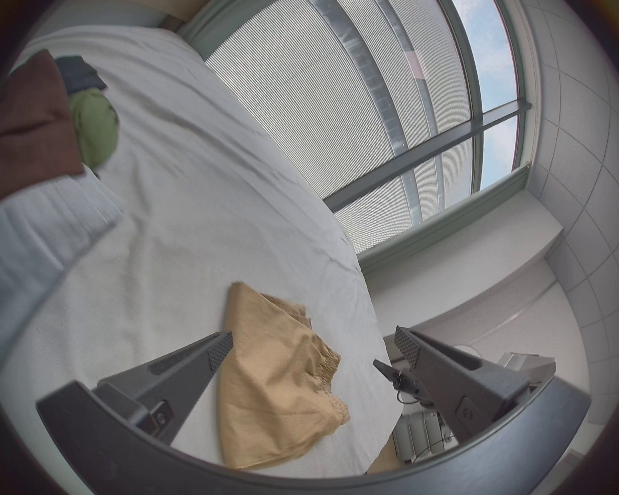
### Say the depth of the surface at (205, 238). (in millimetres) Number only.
255

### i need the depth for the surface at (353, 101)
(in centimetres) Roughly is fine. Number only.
91

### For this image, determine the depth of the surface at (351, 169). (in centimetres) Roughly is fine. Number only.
132

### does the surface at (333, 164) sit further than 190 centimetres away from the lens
no

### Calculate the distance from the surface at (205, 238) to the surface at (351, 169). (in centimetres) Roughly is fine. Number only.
133

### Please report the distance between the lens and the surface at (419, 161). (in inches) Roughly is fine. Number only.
46

